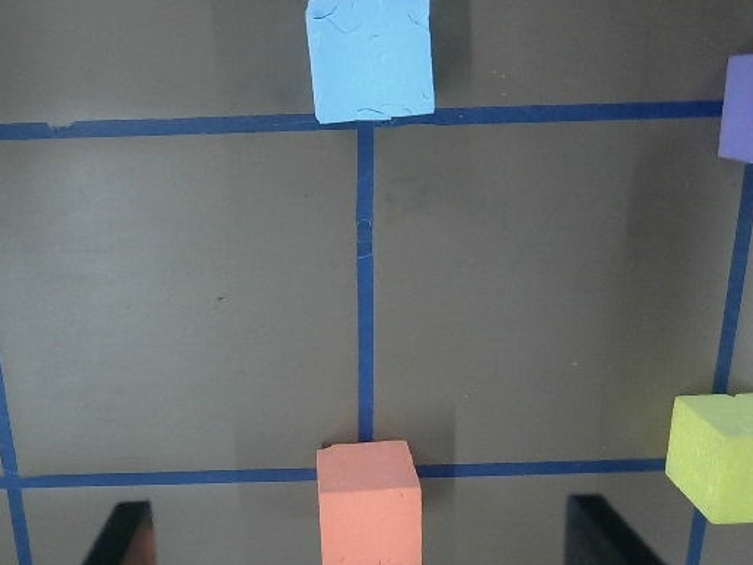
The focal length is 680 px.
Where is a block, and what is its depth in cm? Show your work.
Pixel: (368, 481)
Edges: (320, 511), (421, 505)
Size in pixels = √((421 − 320)² + (511 − 505)²) = 101 px
Physical size ≈ 6.0 cm
Depth = focal length × physical size ÷ size in pixels = 680 × 6.0 ÷ 101 = 40.4 cm
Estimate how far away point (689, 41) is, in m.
0.392
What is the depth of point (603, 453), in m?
0.463
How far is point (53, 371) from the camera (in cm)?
44.8
